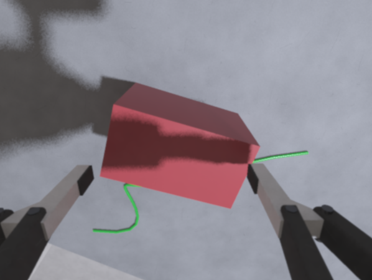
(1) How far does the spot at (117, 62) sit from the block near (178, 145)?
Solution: approx. 9.9 cm
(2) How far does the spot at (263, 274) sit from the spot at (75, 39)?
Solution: approx. 33.9 cm
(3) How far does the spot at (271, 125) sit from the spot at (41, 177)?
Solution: approx. 23.7 cm
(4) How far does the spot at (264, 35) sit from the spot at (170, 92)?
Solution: approx. 9.1 cm
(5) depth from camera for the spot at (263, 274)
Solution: approx. 30.7 cm
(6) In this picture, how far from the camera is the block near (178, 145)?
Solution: approx. 15.3 cm
